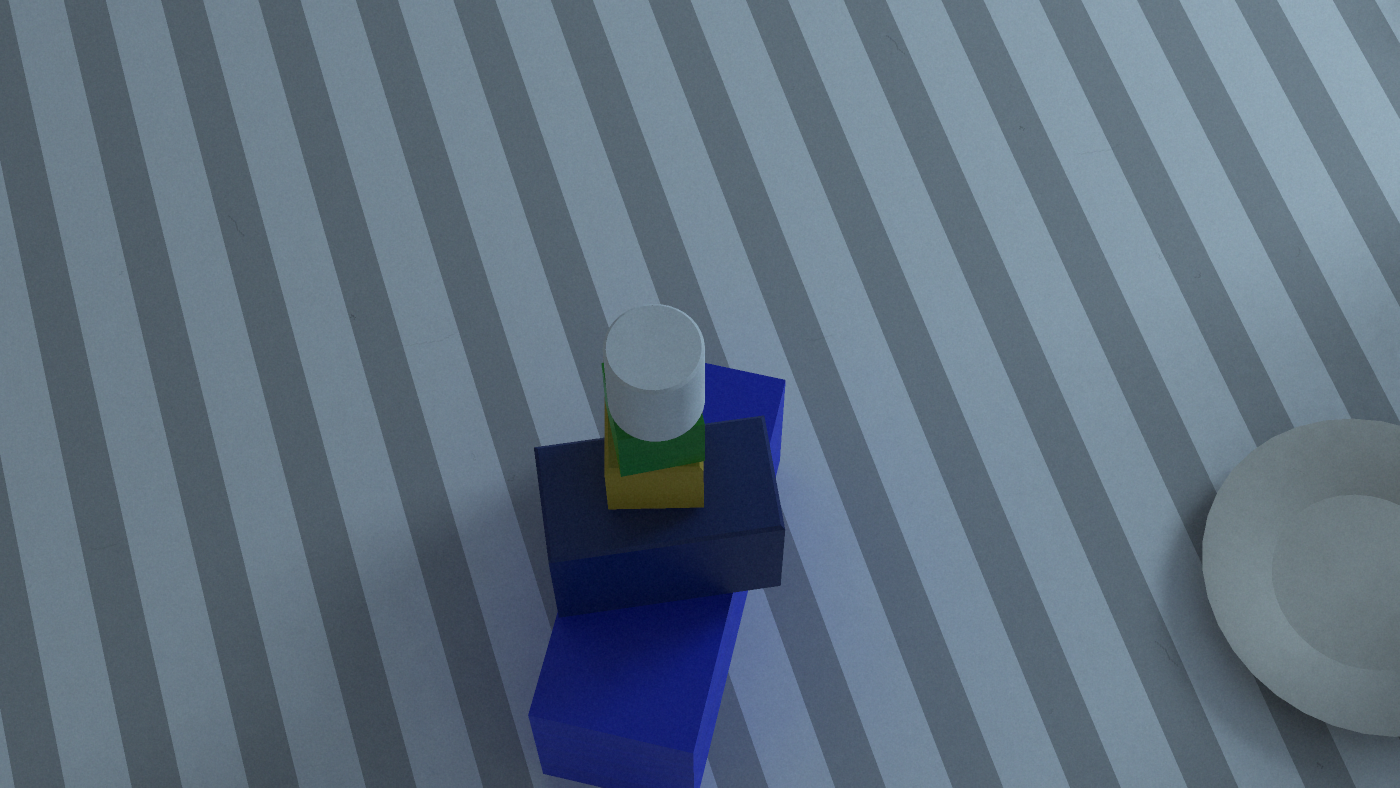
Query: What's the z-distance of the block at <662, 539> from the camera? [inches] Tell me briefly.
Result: Somewhere near 29.7 inches.
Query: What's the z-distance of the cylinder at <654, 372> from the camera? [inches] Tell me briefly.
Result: Somewhere near 26.4 inches.
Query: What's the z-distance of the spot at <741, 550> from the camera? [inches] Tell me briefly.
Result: Somewhere near 30.3 inches.
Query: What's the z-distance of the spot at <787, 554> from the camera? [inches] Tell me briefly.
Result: Somewhere near 35.4 inches.
